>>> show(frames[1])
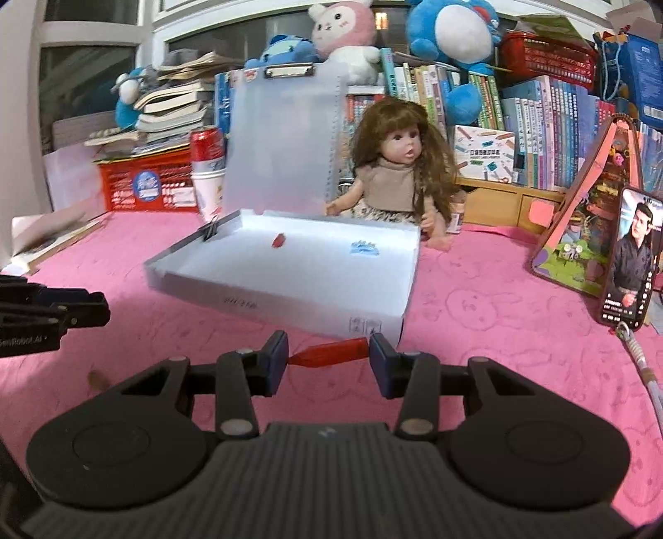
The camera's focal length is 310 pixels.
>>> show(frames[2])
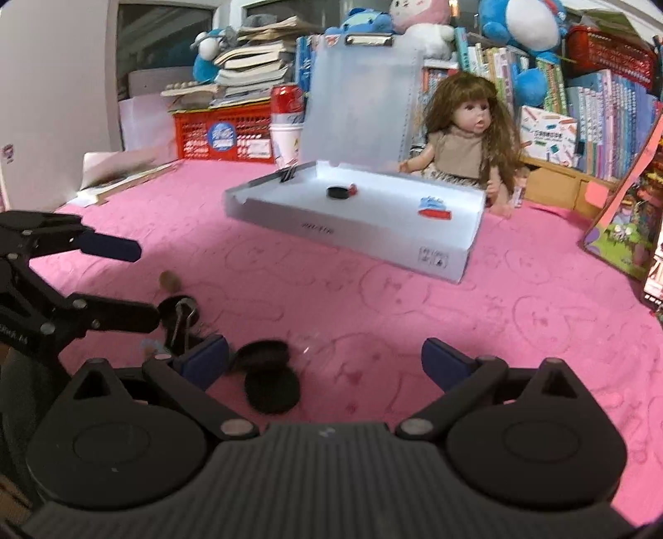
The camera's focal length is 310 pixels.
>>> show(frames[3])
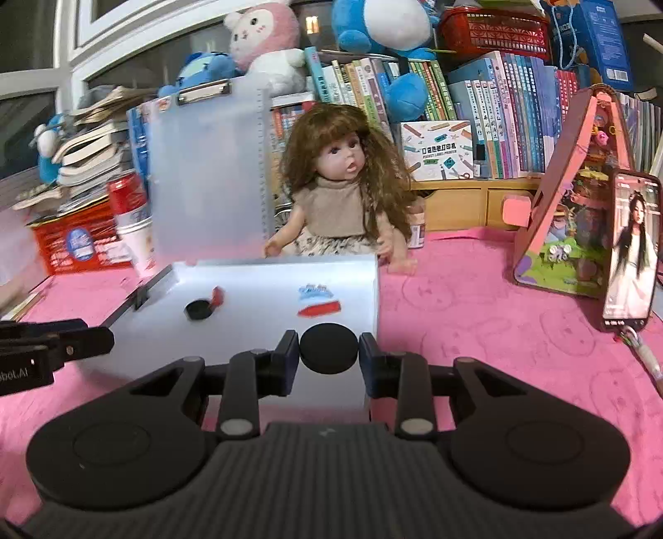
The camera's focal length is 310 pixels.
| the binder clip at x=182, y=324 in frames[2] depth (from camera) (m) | 0.191 |
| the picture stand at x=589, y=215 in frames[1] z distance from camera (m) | 0.296 |
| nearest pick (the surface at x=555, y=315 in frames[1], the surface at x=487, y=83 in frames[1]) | surface at x=555, y=315 in frames[1] |
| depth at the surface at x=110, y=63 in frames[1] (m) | 0.598 |
